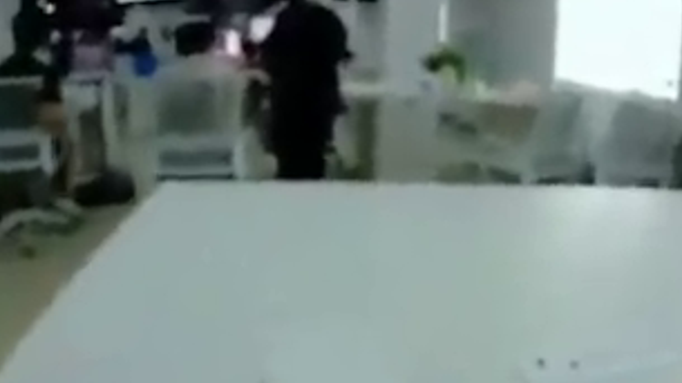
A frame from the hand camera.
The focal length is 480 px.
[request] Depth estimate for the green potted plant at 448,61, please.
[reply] 3130 mm.
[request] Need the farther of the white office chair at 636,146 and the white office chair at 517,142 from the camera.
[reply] The white office chair at 517,142.
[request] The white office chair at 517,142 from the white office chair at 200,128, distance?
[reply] 1759 mm.
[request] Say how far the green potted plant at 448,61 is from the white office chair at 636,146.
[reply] 1493 mm.
